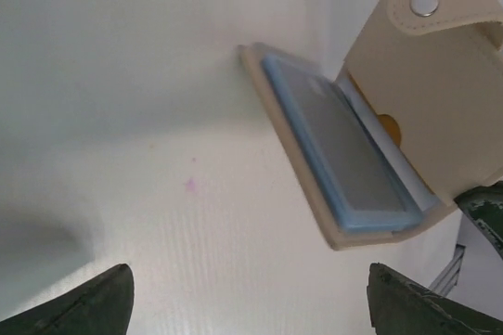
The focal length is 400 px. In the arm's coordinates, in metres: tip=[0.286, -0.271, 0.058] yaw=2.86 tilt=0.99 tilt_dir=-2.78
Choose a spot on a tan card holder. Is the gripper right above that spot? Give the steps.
Tan card holder: pixel (435, 79)
Spot straight below the gripper: (165, 240)
Gap right in the image ≈ 0.095 m
Gap up in the image ≈ 0.066 m
Image right, in the arm's axes = (cos(yaw), sin(yaw)) = (cos(2.86), sin(2.86)) = (-0.961, 0.278)
Image up, in the arm's axes = (-sin(yaw), cos(yaw)) = (-0.278, -0.961)
Move = gap right × image right + gap up × image up = 0.095 × (-0.961, 0.278) + 0.066 × (-0.278, -0.961) = (-0.110, -0.037) m
Goal = tip + move = (0.286, -0.271) + (-0.110, -0.037) = (0.176, -0.308) m
Distance to move = √((-0.110)² + (-0.037)²) = 0.116 m
Lined up (within 0.02 m)? 0.116 ≥ 0.02, so no
